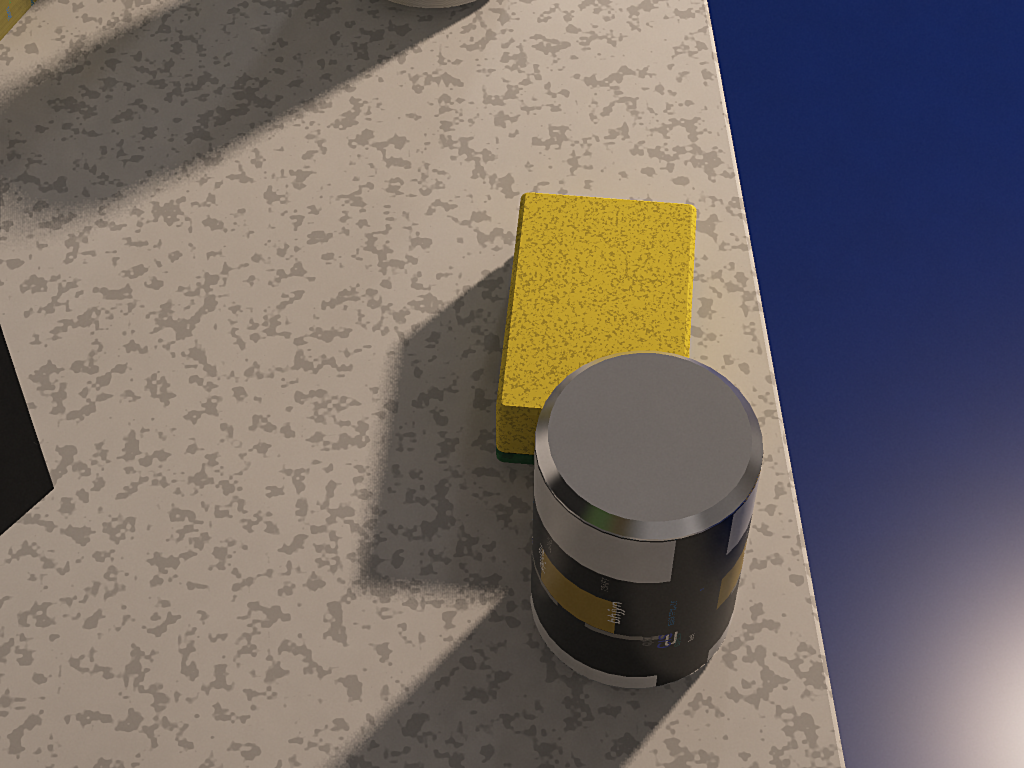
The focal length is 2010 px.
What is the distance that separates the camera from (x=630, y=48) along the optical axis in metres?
0.91

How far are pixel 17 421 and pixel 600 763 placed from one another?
23.3 cm

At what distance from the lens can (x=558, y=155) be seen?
0.87 metres

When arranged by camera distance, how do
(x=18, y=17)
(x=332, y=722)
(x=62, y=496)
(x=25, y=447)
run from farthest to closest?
(x=18, y=17) > (x=62, y=496) > (x=332, y=722) > (x=25, y=447)

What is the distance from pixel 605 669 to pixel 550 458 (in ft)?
0.33

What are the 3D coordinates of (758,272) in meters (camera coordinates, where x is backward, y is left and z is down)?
(-1.986, -0.243, -0.110)

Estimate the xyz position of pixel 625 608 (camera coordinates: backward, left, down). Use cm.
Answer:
(-66.8, -3.8, 7.5)

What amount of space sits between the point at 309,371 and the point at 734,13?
4.890ft

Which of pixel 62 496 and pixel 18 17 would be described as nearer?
pixel 62 496

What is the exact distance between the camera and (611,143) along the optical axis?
2.859 ft

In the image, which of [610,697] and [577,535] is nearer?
[577,535]

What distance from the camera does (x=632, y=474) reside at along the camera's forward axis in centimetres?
64.0

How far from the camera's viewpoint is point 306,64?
898 millimetres

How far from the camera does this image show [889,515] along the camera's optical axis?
5.978 ft

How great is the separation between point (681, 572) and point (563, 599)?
52mm

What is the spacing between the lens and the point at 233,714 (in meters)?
0.71

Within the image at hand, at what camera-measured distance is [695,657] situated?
0.71m
